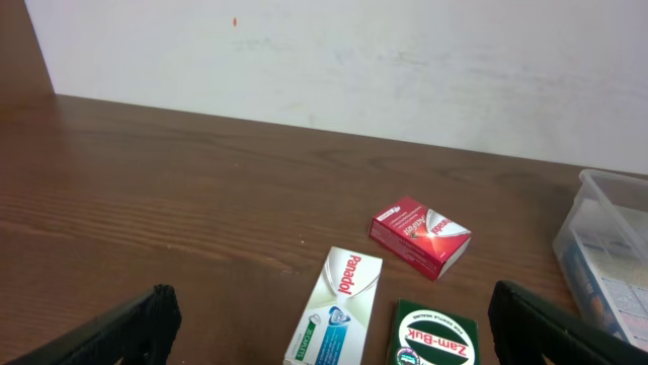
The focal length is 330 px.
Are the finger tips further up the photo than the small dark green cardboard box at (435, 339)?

Yes.

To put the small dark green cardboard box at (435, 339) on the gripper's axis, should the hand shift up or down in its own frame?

Shift down.

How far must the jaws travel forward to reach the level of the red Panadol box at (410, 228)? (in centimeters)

Around 22.0 centimeters to go.

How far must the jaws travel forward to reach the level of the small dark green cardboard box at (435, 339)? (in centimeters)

Around 9.9 centimeters to go.

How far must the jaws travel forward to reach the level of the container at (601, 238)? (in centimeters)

Around 17.9 centimeters to go.

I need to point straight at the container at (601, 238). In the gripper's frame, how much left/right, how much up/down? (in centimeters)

Move the gripper 25.6 centimeters right and 10.7 centimeters down.

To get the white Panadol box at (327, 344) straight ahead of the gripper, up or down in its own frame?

You'd move down.

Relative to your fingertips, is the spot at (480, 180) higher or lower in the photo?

In the photo, the spot at (480, 180) appears higher than the fingertips.

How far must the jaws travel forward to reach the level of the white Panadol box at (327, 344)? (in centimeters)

Around 8.7 centimeters to go.

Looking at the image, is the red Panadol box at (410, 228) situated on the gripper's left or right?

Right for the red Panadol box at (410, 228).

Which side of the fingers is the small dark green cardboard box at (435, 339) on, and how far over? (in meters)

Just about 0.083 meters right.

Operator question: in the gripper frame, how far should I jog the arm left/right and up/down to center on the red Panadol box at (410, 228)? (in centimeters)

Go 8.9 centimeters right and 12.3 centimeters down.

